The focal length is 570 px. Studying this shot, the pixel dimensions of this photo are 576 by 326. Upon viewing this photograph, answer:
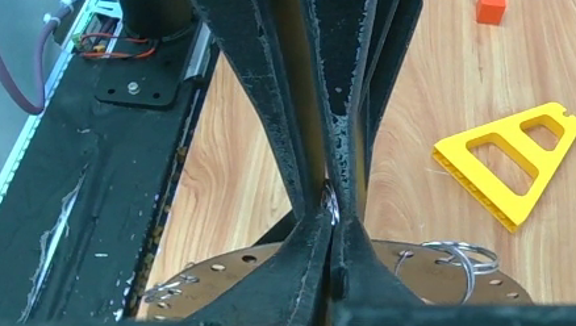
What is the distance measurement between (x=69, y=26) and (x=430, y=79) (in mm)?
352

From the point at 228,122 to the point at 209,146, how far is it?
0.094 feet

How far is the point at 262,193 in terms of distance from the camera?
463 mm

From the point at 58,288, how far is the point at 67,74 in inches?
8.10

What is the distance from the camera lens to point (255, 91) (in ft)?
0.454

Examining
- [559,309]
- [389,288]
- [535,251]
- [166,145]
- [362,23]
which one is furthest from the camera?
[166,145]

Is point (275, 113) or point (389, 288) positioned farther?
point (275, 113)

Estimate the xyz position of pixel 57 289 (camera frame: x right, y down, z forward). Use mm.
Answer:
(-163, 91, 427)

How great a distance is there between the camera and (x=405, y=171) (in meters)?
0.468

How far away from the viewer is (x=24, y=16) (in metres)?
0.581

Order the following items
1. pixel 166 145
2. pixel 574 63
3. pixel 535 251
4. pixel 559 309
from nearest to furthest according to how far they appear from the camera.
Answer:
pixel 559 309
pixel 535 251
pixel 166 145
pixel 574 63

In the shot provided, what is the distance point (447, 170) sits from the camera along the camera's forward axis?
465 mm

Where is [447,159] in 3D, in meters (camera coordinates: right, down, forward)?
(0.133, -0.003, 0.457)

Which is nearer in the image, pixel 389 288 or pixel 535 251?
pixel 389 288

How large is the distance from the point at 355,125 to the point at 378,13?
3.0cm

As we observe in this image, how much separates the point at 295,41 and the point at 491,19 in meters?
0.481

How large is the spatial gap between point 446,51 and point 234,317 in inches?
19.89

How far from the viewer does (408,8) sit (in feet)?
0.559

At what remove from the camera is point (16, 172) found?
18.93 inches

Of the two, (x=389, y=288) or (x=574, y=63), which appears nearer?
(x=389, y=288)

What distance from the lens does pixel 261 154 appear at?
1.587 feet

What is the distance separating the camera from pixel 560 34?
54.9cm

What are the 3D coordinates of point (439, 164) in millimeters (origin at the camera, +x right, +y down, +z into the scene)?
(130, 2, 470)
